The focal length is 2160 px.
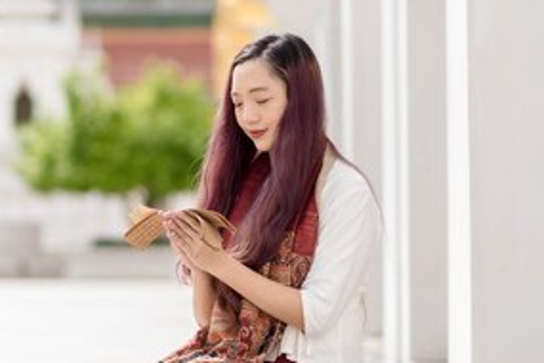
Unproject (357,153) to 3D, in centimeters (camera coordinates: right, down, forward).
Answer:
(64, -21, 1627)

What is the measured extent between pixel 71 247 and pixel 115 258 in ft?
37.6

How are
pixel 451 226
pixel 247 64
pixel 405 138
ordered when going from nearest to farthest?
pixel 247 64
pixel 451 226
pixel 405 138

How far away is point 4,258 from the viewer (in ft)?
135

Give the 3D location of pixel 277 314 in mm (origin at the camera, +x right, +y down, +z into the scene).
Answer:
(19, 451, 7373)

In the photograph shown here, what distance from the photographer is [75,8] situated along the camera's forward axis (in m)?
59.9

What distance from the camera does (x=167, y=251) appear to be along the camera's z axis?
126 feet

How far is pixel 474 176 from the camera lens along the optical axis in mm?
9711

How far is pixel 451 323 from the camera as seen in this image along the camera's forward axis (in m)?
10.2

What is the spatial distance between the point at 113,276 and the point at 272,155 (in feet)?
100

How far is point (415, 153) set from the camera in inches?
491

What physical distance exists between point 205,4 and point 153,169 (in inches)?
921

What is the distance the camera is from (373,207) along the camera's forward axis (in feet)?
24.5

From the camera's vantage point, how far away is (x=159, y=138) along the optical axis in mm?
40127

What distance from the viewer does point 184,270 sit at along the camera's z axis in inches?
303

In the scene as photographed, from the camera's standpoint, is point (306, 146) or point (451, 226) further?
point (451, 226)

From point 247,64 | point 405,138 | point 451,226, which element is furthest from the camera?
point 405,138

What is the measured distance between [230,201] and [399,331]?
5.41 metres

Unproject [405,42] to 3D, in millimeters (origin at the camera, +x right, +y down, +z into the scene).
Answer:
(764, -793, 12447)

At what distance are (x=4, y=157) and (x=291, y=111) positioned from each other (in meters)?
45.9

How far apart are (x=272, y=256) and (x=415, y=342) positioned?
5.24 meters

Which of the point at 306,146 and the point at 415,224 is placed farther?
the point at 415,224
